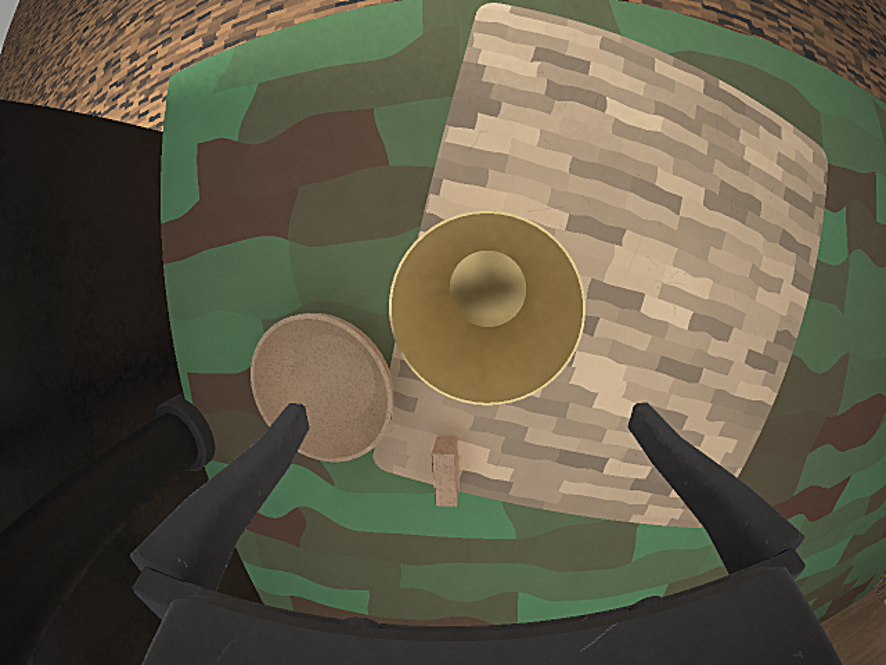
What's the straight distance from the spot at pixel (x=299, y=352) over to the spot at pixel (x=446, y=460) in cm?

15.6 cm

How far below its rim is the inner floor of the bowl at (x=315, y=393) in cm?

3.2 cm

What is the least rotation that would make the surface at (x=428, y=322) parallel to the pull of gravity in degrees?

11 degrees

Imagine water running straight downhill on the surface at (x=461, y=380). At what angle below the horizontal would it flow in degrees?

82 degrees

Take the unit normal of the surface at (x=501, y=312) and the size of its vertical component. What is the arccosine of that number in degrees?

0 degrees

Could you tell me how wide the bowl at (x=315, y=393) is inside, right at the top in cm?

12.0 cm

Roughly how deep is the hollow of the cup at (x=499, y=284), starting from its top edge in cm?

10.5 cm

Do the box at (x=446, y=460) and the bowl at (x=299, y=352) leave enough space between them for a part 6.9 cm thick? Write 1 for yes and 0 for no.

0

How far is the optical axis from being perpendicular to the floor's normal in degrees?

75 degrees

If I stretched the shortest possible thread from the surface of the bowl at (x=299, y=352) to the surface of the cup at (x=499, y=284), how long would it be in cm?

5.0 cm

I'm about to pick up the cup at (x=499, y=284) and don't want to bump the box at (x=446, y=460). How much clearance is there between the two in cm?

9.0 cm

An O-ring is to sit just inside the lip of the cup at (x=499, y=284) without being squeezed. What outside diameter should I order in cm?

9.7 cm

